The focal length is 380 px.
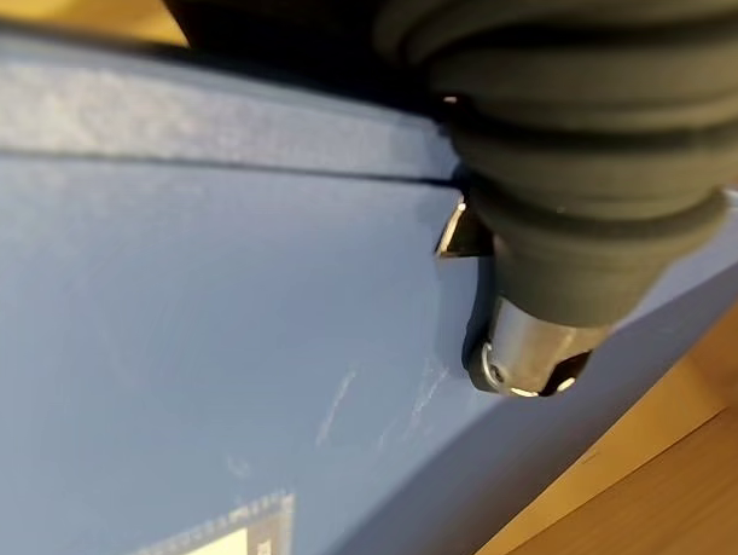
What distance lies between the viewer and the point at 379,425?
3.90 inches

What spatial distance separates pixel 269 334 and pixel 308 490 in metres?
0.052

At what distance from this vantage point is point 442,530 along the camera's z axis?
15.3 centimetres

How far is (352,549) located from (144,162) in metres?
0.128

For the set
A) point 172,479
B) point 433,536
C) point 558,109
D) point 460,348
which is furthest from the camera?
point 433,536

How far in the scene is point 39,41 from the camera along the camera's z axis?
0.041 m

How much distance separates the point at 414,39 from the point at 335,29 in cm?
1.3

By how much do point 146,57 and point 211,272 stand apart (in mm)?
28

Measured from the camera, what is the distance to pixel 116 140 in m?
0.047

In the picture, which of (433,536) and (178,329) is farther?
(433,536)

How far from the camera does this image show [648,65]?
43mm

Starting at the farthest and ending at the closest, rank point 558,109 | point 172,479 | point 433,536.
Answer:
point 433,536 → point 172,479 → point 558,109

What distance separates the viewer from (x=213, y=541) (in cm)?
8.6

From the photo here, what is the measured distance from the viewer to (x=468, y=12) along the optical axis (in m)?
0.050

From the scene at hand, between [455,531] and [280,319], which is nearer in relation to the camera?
[280,319]

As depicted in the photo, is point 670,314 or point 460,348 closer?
point 460,348

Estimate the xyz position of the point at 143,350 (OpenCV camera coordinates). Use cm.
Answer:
(-3.5, 1.1, 6.0)

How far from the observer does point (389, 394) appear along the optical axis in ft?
0.312

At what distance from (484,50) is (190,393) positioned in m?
0.070

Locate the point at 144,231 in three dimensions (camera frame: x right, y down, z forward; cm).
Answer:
(-3.1, -0.6, 5.4)

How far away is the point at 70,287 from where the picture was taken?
0.170ft

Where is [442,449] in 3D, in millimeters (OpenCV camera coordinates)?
(24, 55, 121)
